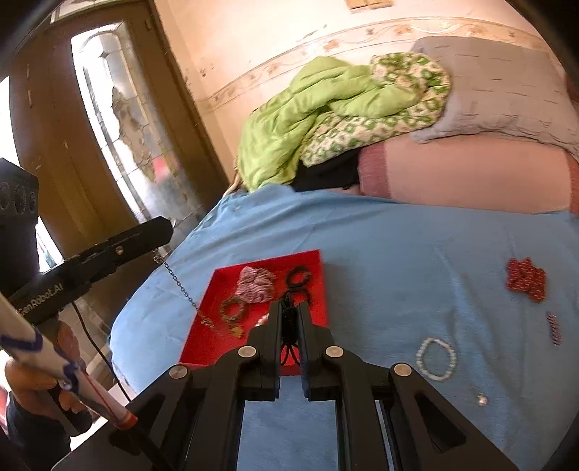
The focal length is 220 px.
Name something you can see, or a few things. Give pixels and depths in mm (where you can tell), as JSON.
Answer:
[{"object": "red scrunchie", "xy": [527, 279]}, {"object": "purple clip", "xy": [554, 328]}, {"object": "black hair tie", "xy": [288, 326]}, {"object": "blue sheet", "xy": [398, 261], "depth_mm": 383}, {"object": "tray", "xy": [206, 341], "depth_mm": 363}, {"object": "chain", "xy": [181, 286]}]

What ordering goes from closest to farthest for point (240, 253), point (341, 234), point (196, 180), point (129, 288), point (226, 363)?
point (226, 363) → point (341, 234) → point (240, 253) → point (129, 288) → point (196, 180)

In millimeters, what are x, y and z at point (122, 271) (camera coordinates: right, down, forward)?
(-769, 103, 844)

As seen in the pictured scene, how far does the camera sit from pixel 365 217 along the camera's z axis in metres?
0.541

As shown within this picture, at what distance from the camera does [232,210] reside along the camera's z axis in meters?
0.799

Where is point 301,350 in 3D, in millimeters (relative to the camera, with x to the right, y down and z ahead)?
(7, 41, 85)

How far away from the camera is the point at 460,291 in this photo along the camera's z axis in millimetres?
275

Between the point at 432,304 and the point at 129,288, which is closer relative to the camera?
the point at 432,304

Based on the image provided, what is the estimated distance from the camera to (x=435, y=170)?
1.521ft

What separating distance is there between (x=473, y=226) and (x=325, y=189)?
0.476 m

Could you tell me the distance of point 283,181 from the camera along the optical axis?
0.762 metres

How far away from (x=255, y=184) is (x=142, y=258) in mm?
667

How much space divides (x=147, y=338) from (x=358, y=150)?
773 millimetres

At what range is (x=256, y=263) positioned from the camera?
46.4 centimetres

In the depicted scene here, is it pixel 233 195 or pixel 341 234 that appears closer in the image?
pixel 341 234

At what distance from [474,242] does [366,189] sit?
38.5cm

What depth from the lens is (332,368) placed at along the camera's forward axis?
0.241 ft

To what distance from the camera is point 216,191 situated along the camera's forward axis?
1.247 metres
